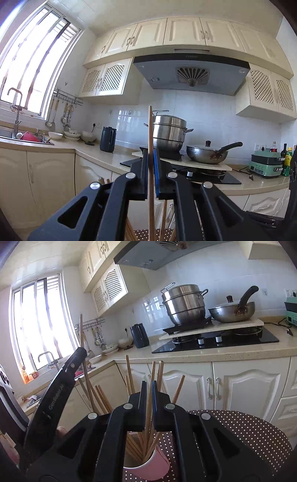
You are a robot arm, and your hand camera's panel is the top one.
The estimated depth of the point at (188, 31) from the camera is 0.761 meters.
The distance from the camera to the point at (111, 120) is 1.417 meters.
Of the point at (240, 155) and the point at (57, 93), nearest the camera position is the point at (240, 155).
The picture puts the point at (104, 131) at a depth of 1.011 meters.
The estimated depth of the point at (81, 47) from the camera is 1.122 meters.
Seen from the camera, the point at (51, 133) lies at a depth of 0.779 meters.
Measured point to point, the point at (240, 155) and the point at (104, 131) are 1.373 meters apart.
